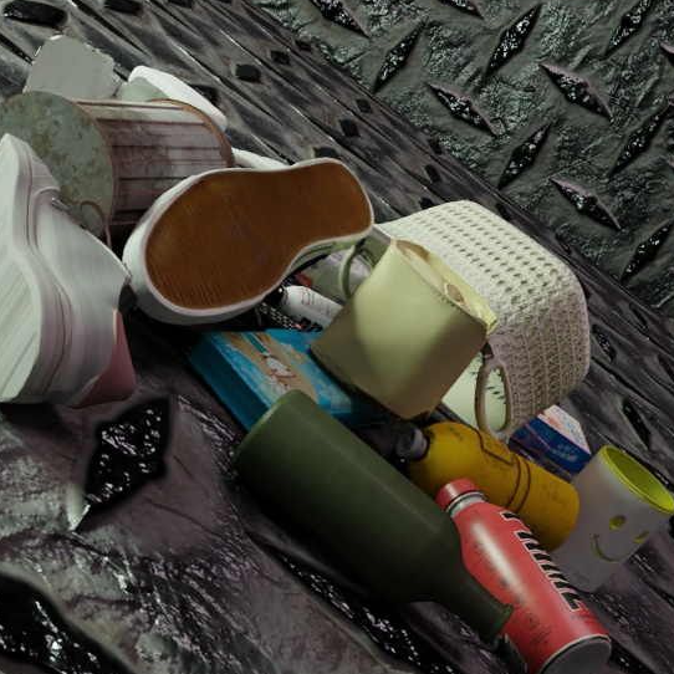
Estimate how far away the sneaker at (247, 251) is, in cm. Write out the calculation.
Edge pixels: (137, 305), (352, 172)
Real size across the line of sight ≈ 20.0 cm
Size in pixels = √((352 − 137)² + (305 − 172)²) = 253 px
Focal length ≈ 1140 px
Distance = focal length × real size / size in pixels = 1140 × 20.0 / 253 = 90.1 cm
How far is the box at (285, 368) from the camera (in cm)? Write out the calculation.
Edge pixels: (188, 355), (385, 421)
Real size across the line of sight ≈ 17.0 cm
Size in pixels = √((385 − 188)² + (421 − 355)²) = 208 px
Distance = focal length × real size / size in pixels = 1140 × 17.0 / 208 = 93.2 cm
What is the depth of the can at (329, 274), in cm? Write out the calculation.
Edge pixels: (318, 293), (362, 255)
Real size across the line of sight ≈ 6.3 cm
Size in pixels = √((362 − 318)² + (293 − 255)²) = 58 px
Distance = focal length × real size / size in pixels = 1140 × 6.3 / 58 = 123.8 cm
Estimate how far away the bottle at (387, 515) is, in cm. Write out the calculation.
Edge pixels: (255, 425), (504, 625)
Real size across the line of sight ≈ 21.2 cm
Size in pixels = √((504 − 255)² + (625 − 425)²) = 319 px
Distance = focal length × real size / size in pixels = 1140 × 21.2 / 319 = 75.8 cm
